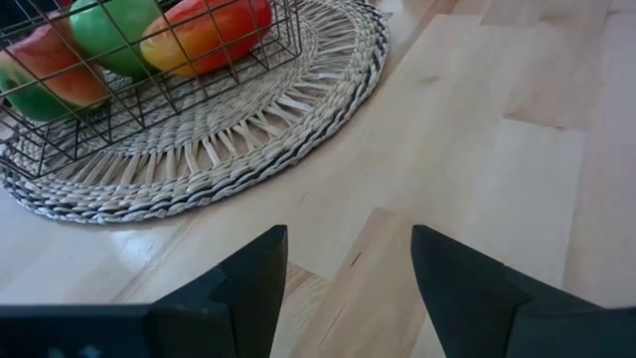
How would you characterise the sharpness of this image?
Slightly soft overall

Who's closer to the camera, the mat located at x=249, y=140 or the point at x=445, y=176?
The point at x=445, y=176 is closer.

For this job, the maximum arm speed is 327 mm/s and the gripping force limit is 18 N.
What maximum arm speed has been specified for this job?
The specified maximum arm speed is 327 mm/s.

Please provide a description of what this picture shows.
A black two-fingered gripper is positioned above a light wooden surface, on which a wire basket holding colourful fruit-like objects rests on a round woven mat.

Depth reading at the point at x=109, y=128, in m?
Maybe 0.256 meters.

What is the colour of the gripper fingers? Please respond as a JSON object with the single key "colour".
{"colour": "black"}

